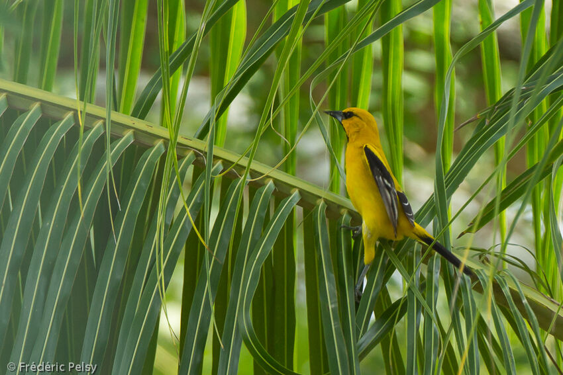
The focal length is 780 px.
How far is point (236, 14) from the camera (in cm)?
65.4
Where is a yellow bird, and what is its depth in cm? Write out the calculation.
Pixel: (379, 188)
Edge pixels: (338, 110), (469, 274)
Apparent span = sqrt((469 - 338)^2 + (274 - 110)^2) = 210 px
True span ≈ 19.3 cm
Depth = focal length * true span / apparent span = 780 * 19.3 / 210 = 71.7 cm
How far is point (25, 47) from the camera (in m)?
0.629
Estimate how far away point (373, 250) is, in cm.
61.8
